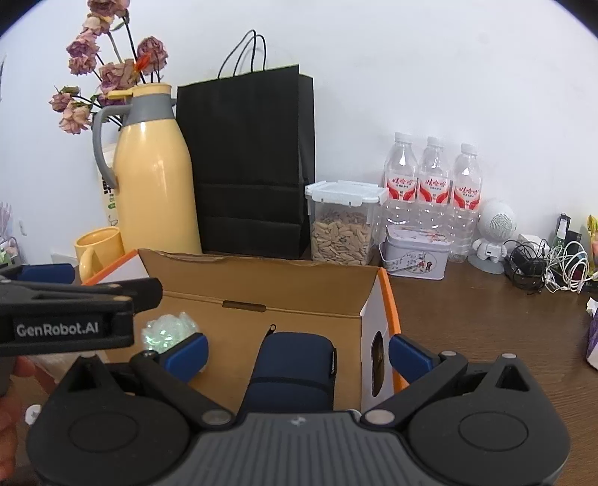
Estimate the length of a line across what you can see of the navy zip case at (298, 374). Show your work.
Physical size ~ 6.8 cm
Edge pixels: (252, 372), (335, 377)
Size in the image = sqrt((335 - 252)**2 + (377 - 372)**2) = 83 px
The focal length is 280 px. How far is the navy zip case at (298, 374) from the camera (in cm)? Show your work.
Distance = focal length * physical size / size in the image = 280 * 6.8 / 83 = 22.9 cm
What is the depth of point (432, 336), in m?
0.30
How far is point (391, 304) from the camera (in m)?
0.23
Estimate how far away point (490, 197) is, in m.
0.45
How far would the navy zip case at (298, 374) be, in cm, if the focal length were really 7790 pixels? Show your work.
Distance = focal length * physical size / size in the image = 7790 * 6.8 / 83 = 638.2 cm
